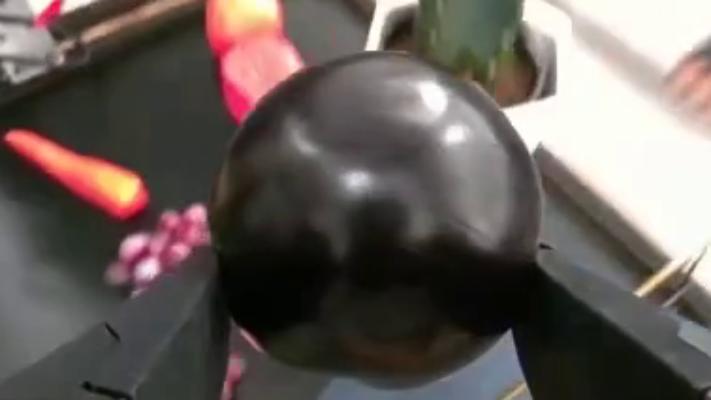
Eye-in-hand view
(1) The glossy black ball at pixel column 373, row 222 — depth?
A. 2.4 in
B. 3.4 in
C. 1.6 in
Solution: B
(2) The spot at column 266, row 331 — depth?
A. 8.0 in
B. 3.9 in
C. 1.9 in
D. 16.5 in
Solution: B
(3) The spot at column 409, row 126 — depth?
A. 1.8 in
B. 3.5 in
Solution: B
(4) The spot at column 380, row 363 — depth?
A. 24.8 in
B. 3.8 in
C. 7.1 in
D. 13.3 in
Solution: B
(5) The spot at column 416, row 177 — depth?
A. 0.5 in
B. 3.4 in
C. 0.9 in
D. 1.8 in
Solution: B
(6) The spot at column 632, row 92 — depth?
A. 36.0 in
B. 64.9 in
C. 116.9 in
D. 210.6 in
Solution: B
